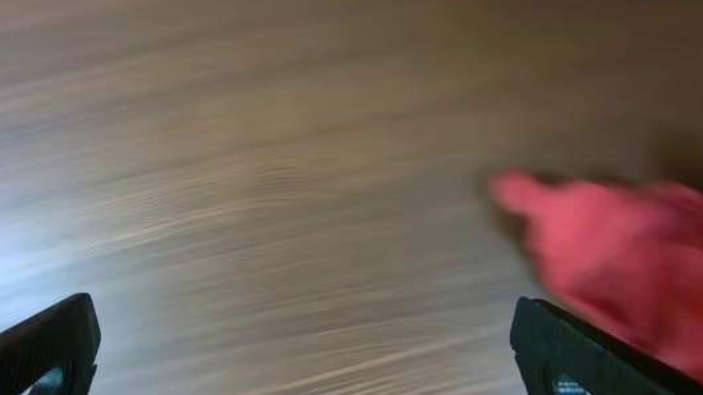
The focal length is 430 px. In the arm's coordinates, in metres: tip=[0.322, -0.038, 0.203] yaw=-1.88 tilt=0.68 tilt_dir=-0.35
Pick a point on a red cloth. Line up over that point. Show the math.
Red cloth: at (635, 248)
Where the gripper would land: (304, 282)
Gap right in the image ~ 0.225 m
Gap up in the image ~ 0.024 m
Image right, in the arm's axes = (cos(yaw), sin(yaw)) = (cos(-1.88), sin(-1.88)) = (-0.304, -0.953)
Image up, in the arm's axes = (-sin(yaw), cos(yaw)) = (0.953, -0.304)
Move = gap right * image right + gap up * image up = 0.225 * (-0.304, -0.953) + 0.024 * (0.953, -0.304) = (-0.046, -0.222) m
New position = tip + move = (0.322, -0.038) + (-0.046, -0.222) = (0.276, -0.260) m
Distance to move = sqrt((-0.046)**2 + (-0.222)**2) = 0.227 m
Lined up already (within 0.02 m)? 0.227 >= 0.02, so no
